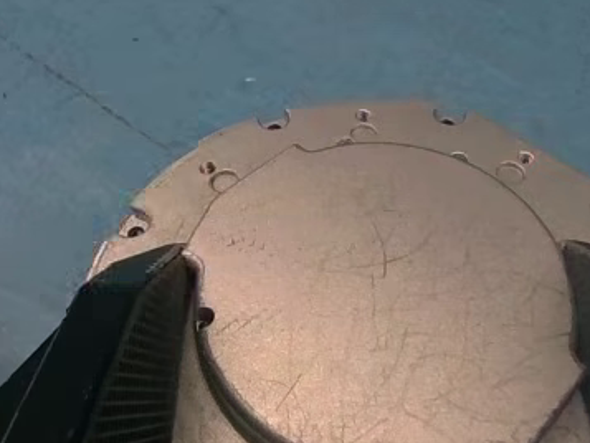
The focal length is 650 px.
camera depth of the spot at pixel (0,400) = 6.6 centimetres
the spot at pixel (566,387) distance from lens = 8.8 centimetres
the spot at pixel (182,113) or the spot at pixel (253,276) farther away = The spot at pixel (182,113)
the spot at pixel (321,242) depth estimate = 10.2 centimetres
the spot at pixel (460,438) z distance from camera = 8.4 centimetres
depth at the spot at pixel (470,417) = 8.6 centimetres
